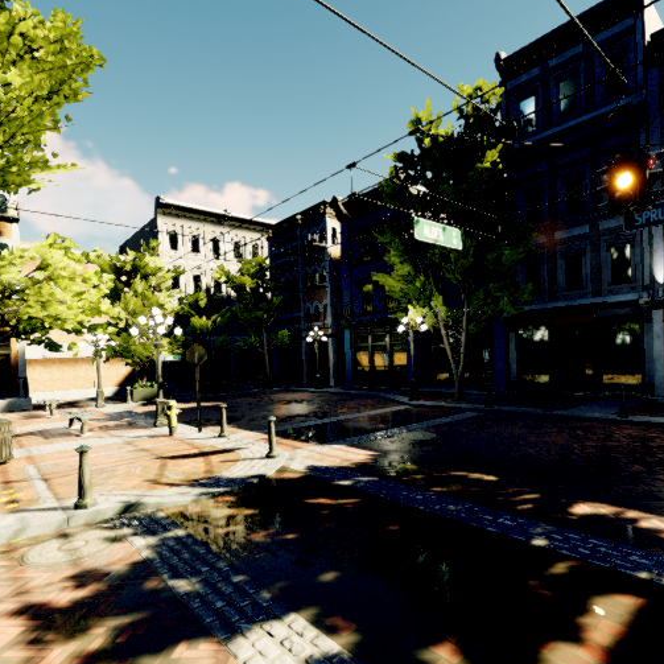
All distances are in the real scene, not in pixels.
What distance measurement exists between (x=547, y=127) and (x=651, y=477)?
50.0 feet

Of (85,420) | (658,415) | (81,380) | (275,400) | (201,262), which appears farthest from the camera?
(201,262)

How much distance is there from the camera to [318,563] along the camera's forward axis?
4240mm

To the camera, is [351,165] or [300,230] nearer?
[351,165]

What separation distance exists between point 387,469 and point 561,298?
1259cm

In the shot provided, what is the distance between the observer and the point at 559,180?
55.5 feet

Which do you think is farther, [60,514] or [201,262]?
[201,262]

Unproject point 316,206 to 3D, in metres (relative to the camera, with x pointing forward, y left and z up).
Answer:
(28.54, 0.93, 8.14)

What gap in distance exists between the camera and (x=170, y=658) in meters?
3.00

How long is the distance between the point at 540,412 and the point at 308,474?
8234mm

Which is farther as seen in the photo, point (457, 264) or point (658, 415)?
point (457, 264)

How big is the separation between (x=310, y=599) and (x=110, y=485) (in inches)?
199

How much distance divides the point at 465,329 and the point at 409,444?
759 cm

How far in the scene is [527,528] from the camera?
4.71 meters

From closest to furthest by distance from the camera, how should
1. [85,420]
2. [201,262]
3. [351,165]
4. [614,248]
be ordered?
[351,165], [85,420], [614,248], [201,262]

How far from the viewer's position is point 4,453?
9.18 meters

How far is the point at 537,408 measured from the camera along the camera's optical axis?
1331 centimetres

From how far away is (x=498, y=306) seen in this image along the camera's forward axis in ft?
51.0

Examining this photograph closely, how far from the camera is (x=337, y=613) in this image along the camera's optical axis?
3.37 metres

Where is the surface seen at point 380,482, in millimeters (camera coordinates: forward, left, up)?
(6812, -825, -2511)

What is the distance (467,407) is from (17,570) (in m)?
12.5

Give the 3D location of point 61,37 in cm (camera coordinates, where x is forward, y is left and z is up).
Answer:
(620, 360, 392)

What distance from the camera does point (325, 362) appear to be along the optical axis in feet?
93.3
